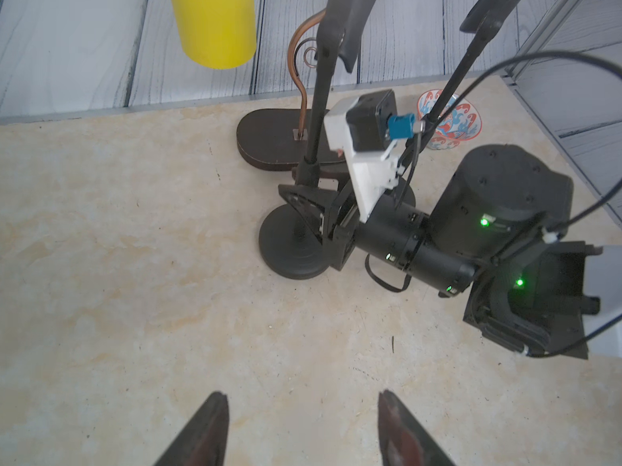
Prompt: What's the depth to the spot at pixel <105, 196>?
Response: 386mm.

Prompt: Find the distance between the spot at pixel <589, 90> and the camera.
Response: 623mm.

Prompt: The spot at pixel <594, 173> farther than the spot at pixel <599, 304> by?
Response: 431mm.

